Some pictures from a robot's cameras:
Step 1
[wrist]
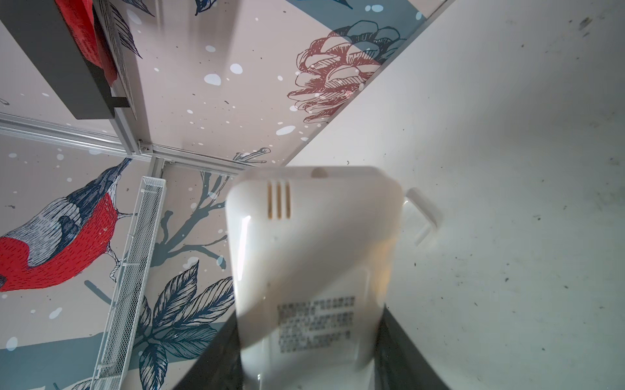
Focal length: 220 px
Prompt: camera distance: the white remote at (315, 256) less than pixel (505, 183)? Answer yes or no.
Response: Yes

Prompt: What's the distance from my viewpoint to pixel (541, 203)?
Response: It's about 16.8 cm away.

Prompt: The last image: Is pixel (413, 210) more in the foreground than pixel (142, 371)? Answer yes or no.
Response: Yes

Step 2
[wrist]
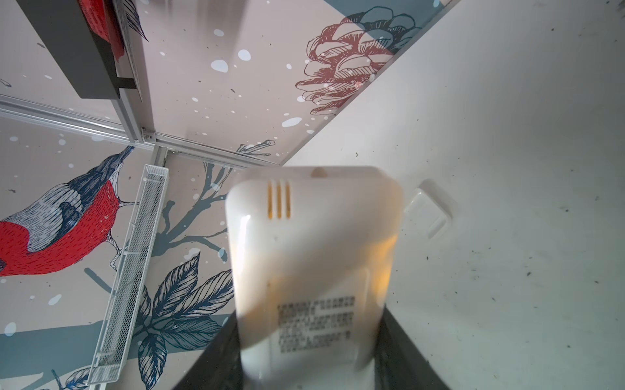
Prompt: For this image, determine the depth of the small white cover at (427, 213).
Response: 25.0 cm, roughly.

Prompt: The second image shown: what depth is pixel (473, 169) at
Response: Roughly 21.9 cm from the viewpoint.

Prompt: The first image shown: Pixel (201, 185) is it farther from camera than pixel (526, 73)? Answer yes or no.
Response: Yes

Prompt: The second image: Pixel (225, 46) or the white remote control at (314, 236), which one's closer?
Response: Looks like the white remote control at (314, 236).

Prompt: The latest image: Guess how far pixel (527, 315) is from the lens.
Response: That's 16.8 cm.

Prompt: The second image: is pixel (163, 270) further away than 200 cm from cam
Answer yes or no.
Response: No

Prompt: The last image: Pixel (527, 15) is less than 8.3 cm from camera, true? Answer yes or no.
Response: No

